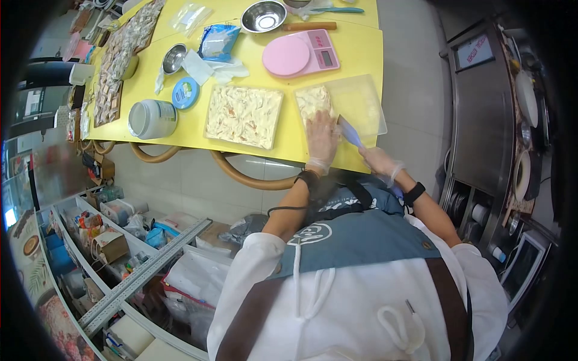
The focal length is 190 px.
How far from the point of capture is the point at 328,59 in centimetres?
45.1

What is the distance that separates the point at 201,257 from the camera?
105.6 cm

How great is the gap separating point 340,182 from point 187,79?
621mm

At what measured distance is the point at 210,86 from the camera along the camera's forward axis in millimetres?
521

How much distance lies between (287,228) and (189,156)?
4.979ft

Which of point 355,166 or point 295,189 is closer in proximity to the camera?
point 295,189

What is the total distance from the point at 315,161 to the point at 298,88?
23.2 centimetres

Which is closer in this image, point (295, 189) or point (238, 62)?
point (295, 189)

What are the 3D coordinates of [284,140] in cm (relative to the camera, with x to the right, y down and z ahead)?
(-0.1, -11.7, 54.0)

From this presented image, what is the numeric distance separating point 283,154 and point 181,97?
0.430m

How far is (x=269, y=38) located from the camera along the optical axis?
0.471 meters

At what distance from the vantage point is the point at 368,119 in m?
0.485

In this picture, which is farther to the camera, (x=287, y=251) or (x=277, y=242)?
(x=277, y=242)

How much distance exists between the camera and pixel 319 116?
0.475m

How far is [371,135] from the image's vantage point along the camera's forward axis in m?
0.501

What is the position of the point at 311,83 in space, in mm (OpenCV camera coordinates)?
(78, -286, 491)

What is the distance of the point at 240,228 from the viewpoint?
1.287 meters

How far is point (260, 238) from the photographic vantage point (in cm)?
30.7

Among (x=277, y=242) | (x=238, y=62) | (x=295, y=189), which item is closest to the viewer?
(x=277, y=242)

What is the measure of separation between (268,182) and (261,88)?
31.1 centimetres

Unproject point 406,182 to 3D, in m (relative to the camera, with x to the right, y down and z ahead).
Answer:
(0.258, 0.006, 0.332)

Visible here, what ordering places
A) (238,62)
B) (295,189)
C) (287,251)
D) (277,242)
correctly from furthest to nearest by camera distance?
(238,62)
(295,189)
(277,242)
(287,251)

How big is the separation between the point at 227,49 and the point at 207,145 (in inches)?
13.24
